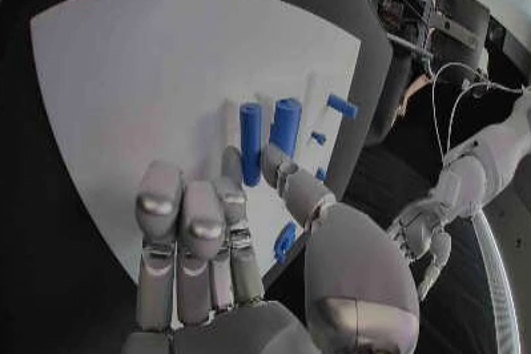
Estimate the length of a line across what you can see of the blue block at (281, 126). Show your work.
Actual size ≈ 2.4 cm
Opposite edges: (272, 125), (298, 130)
Apparent size = √((298 − 272)² + (130 − 125)²) = 26 px
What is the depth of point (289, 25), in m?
0.13
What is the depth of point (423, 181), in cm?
217.1
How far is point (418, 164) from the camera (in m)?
2.26
